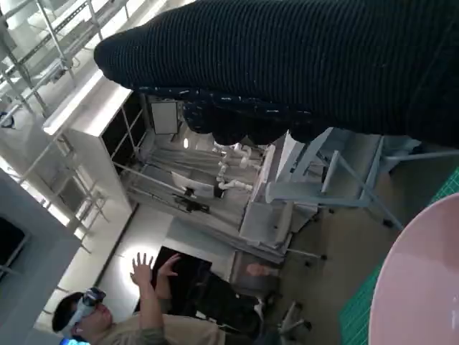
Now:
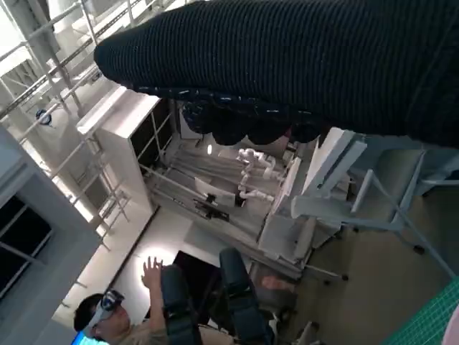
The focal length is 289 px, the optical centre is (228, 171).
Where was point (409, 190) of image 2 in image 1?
[373, 168]
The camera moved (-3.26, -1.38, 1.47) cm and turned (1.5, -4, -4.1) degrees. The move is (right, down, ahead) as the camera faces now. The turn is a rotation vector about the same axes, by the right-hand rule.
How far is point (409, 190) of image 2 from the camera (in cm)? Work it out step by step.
Same point in image 1: (373, 168)
Lens distortion: small
Without the rotation = (373, 168) rotated by (-1.5, 4, 4.1) degrees = (399, 187)
Parallax in x = 399 - 409 = -10 px
Pixels from centre = 399 - 228 = 171 px
Depth = (focal length · move right - pixels from centre · move ahead) / parallax = (289 · (-3.26) - 171 · 1.47) / (-10) = (-942.14 - 251.37) / (-10) = -1193.51 / (-10) = 119.4 cm
